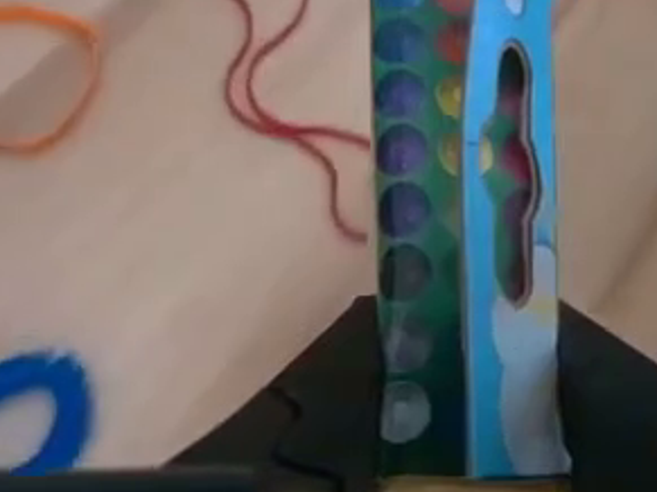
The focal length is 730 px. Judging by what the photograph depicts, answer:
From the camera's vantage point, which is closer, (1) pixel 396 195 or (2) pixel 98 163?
(1) pixel 396 195

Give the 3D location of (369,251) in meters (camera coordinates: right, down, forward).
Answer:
(0.015, 0.002, 0.257)

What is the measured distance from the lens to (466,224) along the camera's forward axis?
2.84 inches

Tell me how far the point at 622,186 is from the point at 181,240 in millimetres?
170

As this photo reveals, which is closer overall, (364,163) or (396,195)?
(396,195)

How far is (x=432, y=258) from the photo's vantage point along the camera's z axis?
7.6cm

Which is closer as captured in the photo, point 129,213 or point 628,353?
point 628,353

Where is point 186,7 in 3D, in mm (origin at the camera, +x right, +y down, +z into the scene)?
(-53, -90, 278)

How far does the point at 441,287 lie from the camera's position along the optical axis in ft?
0.245

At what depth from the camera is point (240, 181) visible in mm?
259

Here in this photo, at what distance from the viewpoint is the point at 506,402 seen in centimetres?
7.2

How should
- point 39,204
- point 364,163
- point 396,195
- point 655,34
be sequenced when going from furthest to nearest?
point 655,34 > point 364,163 > point 39,204 > point 396,195

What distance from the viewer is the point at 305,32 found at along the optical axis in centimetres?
28.3

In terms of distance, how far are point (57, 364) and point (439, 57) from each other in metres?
0.181

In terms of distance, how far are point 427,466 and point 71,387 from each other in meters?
0.174

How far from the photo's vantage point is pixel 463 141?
0.075 metres

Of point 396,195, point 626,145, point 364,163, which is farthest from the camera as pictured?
point 626,145

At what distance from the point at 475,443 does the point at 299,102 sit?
21.6 centimetres

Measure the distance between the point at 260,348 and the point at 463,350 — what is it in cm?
17.5

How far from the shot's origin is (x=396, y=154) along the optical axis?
0.260ft

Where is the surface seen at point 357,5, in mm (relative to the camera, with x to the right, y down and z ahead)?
(12, -97, 290)

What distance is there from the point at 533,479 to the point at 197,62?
229 millimetres

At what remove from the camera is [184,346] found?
23.8 centimetres
